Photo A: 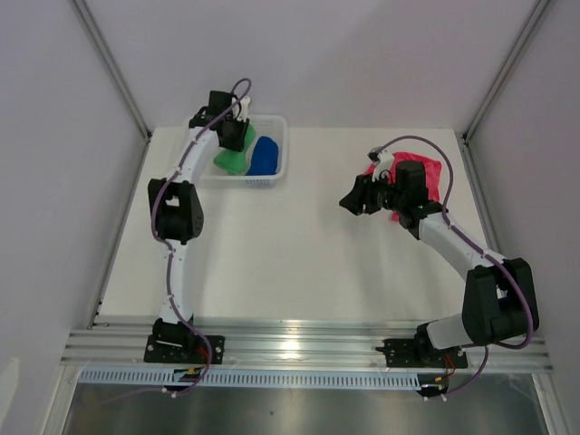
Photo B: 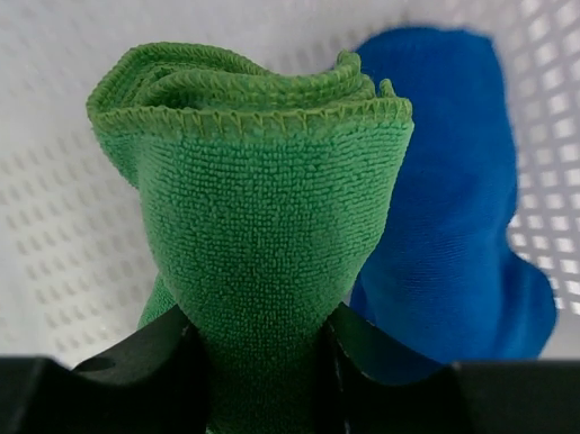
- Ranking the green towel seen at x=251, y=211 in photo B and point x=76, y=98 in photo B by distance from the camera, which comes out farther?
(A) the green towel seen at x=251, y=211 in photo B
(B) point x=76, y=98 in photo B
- (B) point x=76, y=98 in photo B
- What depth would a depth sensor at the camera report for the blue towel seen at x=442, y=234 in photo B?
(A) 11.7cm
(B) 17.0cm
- (B) 17.0cm
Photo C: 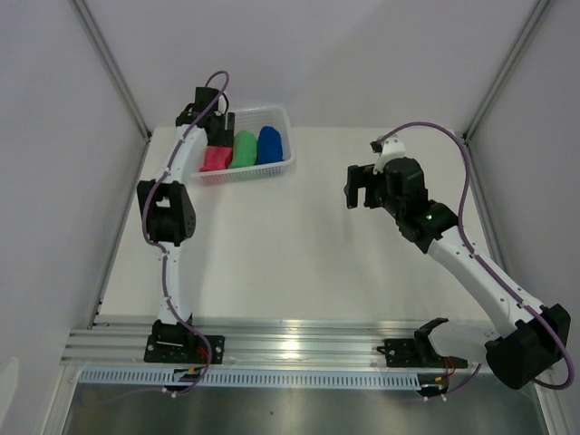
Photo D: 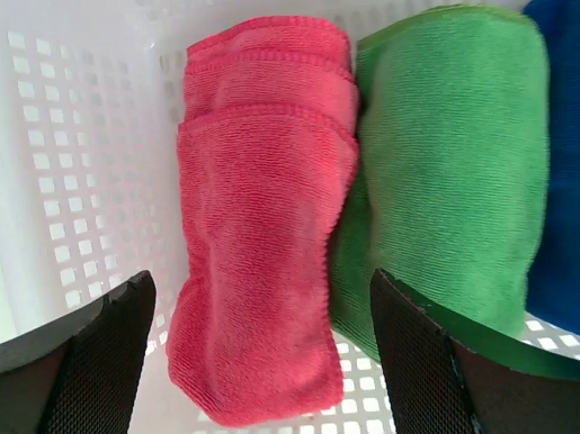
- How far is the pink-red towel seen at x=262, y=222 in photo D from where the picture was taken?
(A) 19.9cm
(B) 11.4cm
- (A) 19.9cm
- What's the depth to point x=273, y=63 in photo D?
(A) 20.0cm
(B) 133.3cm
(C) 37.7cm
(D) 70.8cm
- (A) 20.0cm
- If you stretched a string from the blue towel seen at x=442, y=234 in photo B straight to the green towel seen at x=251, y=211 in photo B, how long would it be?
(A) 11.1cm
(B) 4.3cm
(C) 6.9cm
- (A) 11.1cm
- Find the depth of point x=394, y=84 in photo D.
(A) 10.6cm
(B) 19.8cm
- (B) 19.8cm
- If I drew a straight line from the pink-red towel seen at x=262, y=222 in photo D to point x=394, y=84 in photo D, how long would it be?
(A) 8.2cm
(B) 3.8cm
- (A) 8.2cm
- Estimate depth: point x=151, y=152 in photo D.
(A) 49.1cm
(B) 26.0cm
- (B) 26.0cm
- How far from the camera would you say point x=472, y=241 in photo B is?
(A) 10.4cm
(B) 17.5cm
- (B) 17.5cm
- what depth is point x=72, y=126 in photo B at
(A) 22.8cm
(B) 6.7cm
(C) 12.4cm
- (A) 22.8cm
